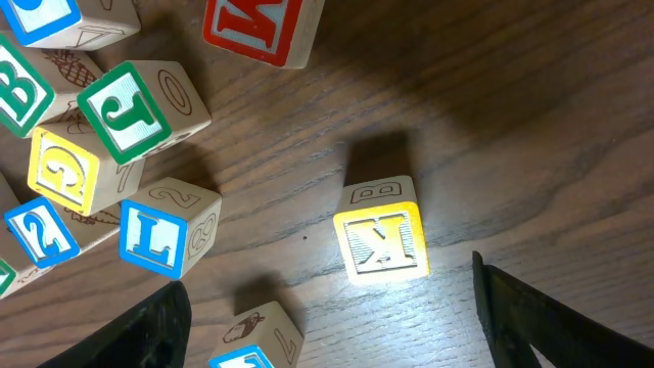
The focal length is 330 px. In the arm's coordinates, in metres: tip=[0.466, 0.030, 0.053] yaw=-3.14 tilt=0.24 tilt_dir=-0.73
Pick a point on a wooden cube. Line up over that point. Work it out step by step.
Wooden cube: pixel (171, 213)
Spot straight below the gripper: (338, 255)
Gap right in the image ≈ -0.069 m
Gap up in the image ≈ 0.011 m
Image right, in the arm's axes = (cos(yaw), sin(yaw)) = (cos(-3.14), sin(-3.14)) = (-1.000, -0.002)
Image up, in the arm's axes = (-sin(yaw), cos(yaw)) = (0.002, -1.000)
Move = gap right × image right + gap up × image up = -0.069 × (-1.000, -0.002) + 0.011 × (0.002, -1.000) = (0.069, -0.011) m
Target = tip + move = (0.466, 0.030) + (0.069, -0.011) = (0.535, 0.019) m
Distance to move = √(0.069² + (-0.011)²) = 0.070 m
Lined up before moving (within 0.02 m)? 0.070 ≥ 0.02, so no
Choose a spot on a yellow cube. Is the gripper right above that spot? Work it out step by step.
Yellow cube: pixel (378, 224)
Spot straight below the gripper: (338, 255)
Gap right in the image ≈ 0.013 m
Gap up in the image ≈ 0.013 m
Image right, in the arm's axes = (cos(yaw), sin(yaw)) = (cos(-3.14), sin(-3.14)) = (-1.000, -0.002)
Image up, in the arm's axes = (-sin(yaw), cos(yaw)) = (0.002, -1.000)
Move = gap right × image right + gap up × image up = 0.013 × (-1.000, -0.002) + 0.013 × (0.002, -1.000) = (-0.013, -0.013) m
Target = tip + move = (0.466, 0.030) + (-0.013, -0.013) = (0.453, 0.017) m
Distance to move = √((-0.013)² + (-0.013)²) = 0.018 m
Lined up (within 0.02 m)? 0.018 < 0.02, so yes
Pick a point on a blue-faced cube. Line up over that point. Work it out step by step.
Blue-faced cube: pixel (53, 24)
Spot straight below the gripper: (338, 255)
Gap right in the image ≈ -0.102 m
Gap up in the image ≈ 0.081 m
Image right, in the arm's axes = (cos(yaw), sin(yaw)) = (cos(-3.14), sin(-3.14)) = (-1.000, -0.002)
Image up, in the arm's axes = (-sin(yaw), cos(yaw)) = (0.002, -1.000)
Move = gap right × image right + gap up × image up = -0.102 × (-1.000, -0.002) + 0.081 × (0.002, -1.000) = (0.102, -0.081) m
Target = tip + move = (0.466, 0.030) + (0.102, -0.081) = (0.568, -0.051) m
Distance to move = √(0.102² + (-0.081)²) = 0.130 m
Lined up before moving (within 0.02 m)? 0.130 ≥ 0.02, so no
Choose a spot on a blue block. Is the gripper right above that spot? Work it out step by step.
Blue block: pixel (33, 220)
Spot straight below the gripper: (338, 255)
Gap right in the image ≈ -0.137 m
Gap up in the image ≈ 0.003 m
Image right, in the arm's axes = (cos(yaw), sin(yaw)) = (cos(-3.14), sin(-3.14)) = (-1.000, -0.002)
Image up, in the arm's axes = (-sin(yaw), cos(yaw)) = (0.002, -1.000)
Move = gap right × image right + gap up × image up = -0.137 × (-1.000, -0.002) + 0.003 × (0.002, -1.000) = (0.137, -0.003) m
Target = tip + move = (0.466, 0.030) + (0.137, -0.003) = (0.603, 0.027) m
Distance to move = √(0.137² + (-0.003)²) = 0.137 m
Lined up (within 0.02 m)? 0.137 ≥ 0.02, so no
